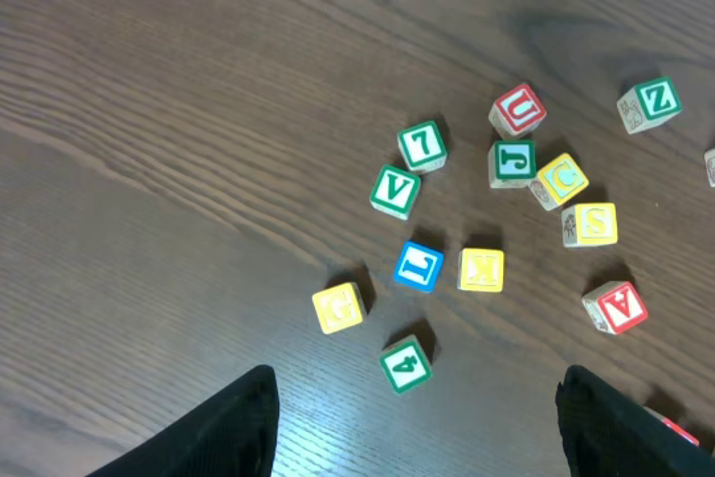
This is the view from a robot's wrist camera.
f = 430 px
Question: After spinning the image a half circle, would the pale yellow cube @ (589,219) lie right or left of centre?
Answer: left

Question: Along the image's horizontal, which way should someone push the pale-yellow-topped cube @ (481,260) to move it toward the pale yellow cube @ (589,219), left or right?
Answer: right

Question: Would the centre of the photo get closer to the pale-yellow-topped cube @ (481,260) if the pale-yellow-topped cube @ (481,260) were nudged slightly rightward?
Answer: no

